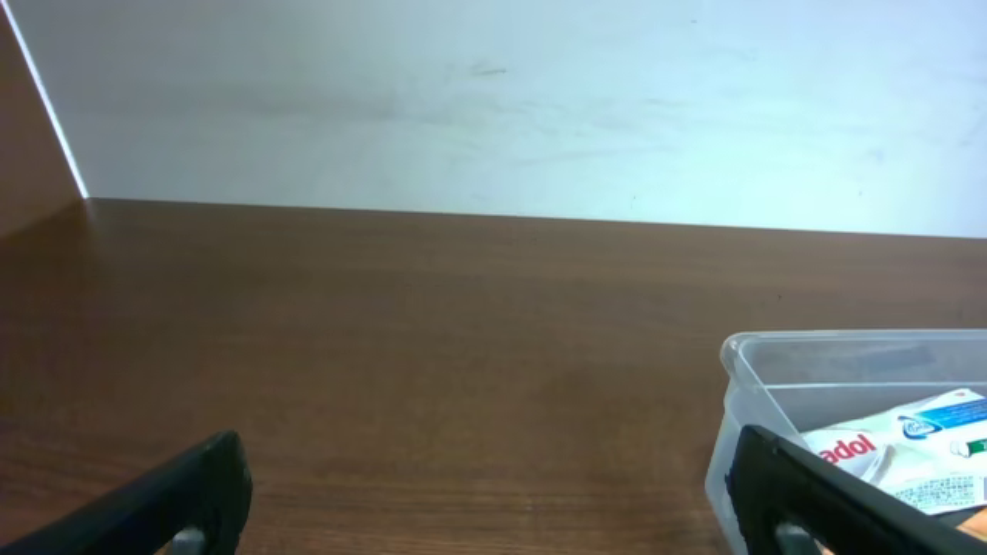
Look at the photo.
<question>From the wrist camera, does the container at pixel x=813, y=378 show up left or right of the gripper?</question>
<answer>right</answer>
<question>gap between jaw tips and the white toothpaste box at pixel x=913, y=447 in mm?</question>
<answer>267</answer>
<question>Ignoring left-right and up-down, how far ahead of the fingers along the approach axis is the container at pixel x=813, y=378 in mm?</question>
<answer>151</answer>
